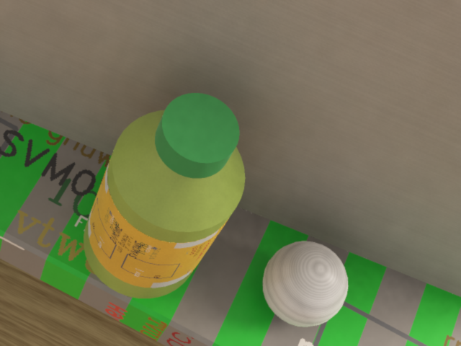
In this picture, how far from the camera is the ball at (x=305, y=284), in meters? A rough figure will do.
0.43 m

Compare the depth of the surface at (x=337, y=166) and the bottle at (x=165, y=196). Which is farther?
the surface at (x=337, y=166)

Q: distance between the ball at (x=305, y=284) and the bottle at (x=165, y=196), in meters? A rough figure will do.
0.09 m

